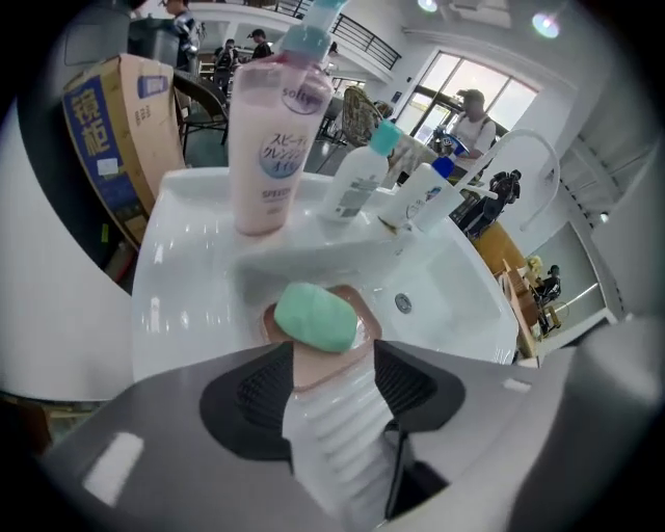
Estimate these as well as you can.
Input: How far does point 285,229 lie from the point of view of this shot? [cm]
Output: roughly 16.4 cm
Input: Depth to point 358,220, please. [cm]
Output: roughly 23.1 cm
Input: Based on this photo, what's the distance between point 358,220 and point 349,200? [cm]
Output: roughly 6.1 cm
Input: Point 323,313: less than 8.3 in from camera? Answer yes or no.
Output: yes
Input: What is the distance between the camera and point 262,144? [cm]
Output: roughly 7.7 cm
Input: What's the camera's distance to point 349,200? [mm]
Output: roughly 175 mm
